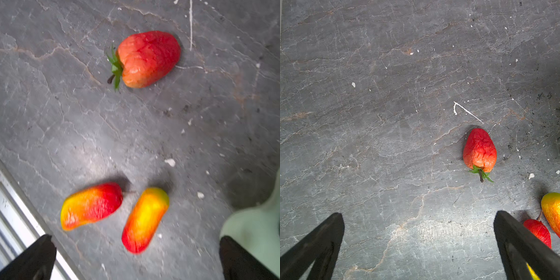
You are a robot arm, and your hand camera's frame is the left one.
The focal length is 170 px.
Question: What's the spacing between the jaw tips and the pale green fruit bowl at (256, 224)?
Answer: Approximately 162 mm.

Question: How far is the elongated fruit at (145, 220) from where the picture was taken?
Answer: Looks like 186 mm.

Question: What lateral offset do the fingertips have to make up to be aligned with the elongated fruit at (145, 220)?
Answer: It comes to 7 mm right.

